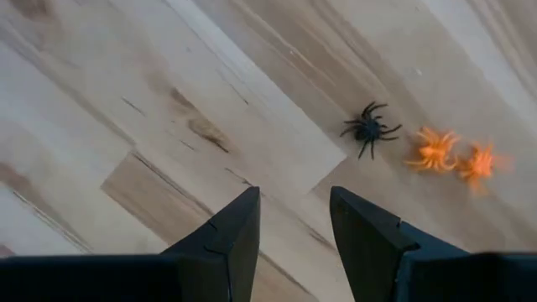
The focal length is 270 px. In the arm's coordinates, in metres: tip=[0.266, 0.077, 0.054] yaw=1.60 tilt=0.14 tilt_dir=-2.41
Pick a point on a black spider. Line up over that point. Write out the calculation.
Black spider: pixel (366, 127)
Going straight down, the gripper lands at: (300, 154)
Offset right in the image ~ 0.040 m
Offset up in the image ~ 0.018 m
Image right, in the arm's axes = (cos(yaw), sin(yaw)) = (cos(1.60), sin(1.60)) = (-0.029, 1.000)
Image up, in the arm's axes = (-sin(yaw), cos(yaw)) = (-1.000, -0.029)
Move = offset right * image right + offset up * image up = 0.040 * (-0.029, 1.000) + 0.018 * (-1.000, -0.029) = (-0.019, 0.039) m
New position = tip + move = (0.266, 0.077) + (-0.019, 0.039) = (0.247, 0.116) m
Distance to move = sqrt((-0.019)**2 + 0.039**2) = 0.043 m
Lined up to begin with (within 0.02 m)? 0.043 >= 0.02, so no
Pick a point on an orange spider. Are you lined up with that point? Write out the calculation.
Orange spider: pixel (476, 167)
Going straight down, the gripper lands at: (300, 154)
Offset right in the image ~ 0.110 m
Offset up in the image ~ -0.007 m
Image right, in the arm's axes = (cos(yaw), sin(yaw)) = (cos(1.60), sin(1.60)) = (-0.029, 1.000)
Image up, in the arm's axes = (-sin(yaw), cos(yaw)) = (-1.000, -0.029)
Move = offset right * image right + offset up * image up = 0.110 * (-0.029, 1.000) + (-0.007) * (-1.000, -0.029) = (0.004, 0.110) m
New position = tip + move = (0.266, 0.077) + (0.004, 0.110) = (0.270, 0.187) m
Distance to move = sqrt(0.004**2 + 0.110**2) = 0.110 m
Lined up (within 0.02 m)? 0.110 >= 0.02, so no
